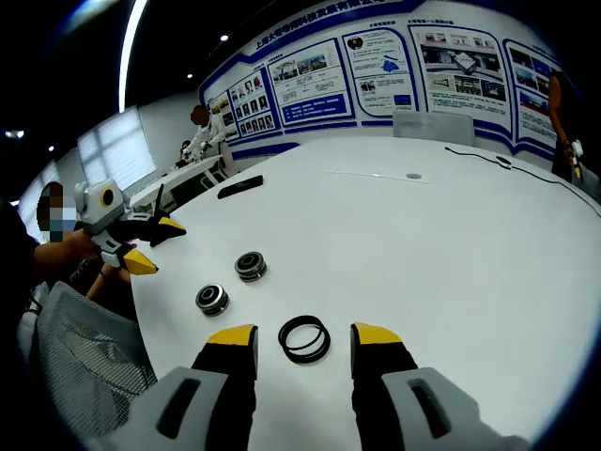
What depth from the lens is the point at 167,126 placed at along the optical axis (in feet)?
9.430

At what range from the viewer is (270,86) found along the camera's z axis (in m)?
2.189

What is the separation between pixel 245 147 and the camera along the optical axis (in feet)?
10.415

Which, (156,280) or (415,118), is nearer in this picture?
(156,280)

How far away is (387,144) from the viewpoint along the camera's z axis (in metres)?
0.759

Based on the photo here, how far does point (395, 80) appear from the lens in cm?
137.4

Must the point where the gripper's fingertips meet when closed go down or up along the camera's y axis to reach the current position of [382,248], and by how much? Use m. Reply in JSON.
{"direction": "up", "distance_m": 0.041}

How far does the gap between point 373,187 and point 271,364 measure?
0.386 metres

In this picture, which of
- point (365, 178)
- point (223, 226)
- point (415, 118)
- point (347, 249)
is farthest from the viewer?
point (415, 118)

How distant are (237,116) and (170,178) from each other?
1.903 metres

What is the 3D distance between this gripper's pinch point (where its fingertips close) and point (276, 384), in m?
0.075

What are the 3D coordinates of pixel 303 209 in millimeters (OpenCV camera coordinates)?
(-1, -45, 389)

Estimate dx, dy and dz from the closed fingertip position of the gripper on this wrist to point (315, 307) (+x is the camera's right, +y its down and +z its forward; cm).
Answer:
(0.7, 1.6, 7.2)

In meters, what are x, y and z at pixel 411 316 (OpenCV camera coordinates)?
(0.103, 0.080, 0.159)

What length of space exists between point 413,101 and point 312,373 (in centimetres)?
219.2

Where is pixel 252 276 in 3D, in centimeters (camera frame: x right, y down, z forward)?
(-6.7, 5.7, 24.6)

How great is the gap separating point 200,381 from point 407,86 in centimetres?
223.1

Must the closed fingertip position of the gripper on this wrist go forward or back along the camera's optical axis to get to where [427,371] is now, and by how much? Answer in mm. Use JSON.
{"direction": "back", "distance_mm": 73}

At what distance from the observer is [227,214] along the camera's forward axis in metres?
0.457

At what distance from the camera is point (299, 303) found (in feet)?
0.674

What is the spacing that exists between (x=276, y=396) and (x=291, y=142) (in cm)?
288.5

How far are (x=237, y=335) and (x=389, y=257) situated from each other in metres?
0.202

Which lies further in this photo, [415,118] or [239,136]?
[239,136]

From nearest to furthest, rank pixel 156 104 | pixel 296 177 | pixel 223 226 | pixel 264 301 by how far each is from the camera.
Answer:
pixel 264 301 < pixel 223 226 < pixel 296 177 < pixel 156 104

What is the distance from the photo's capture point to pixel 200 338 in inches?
7.17

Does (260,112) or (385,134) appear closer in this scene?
(385,134)

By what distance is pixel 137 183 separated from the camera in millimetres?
2661
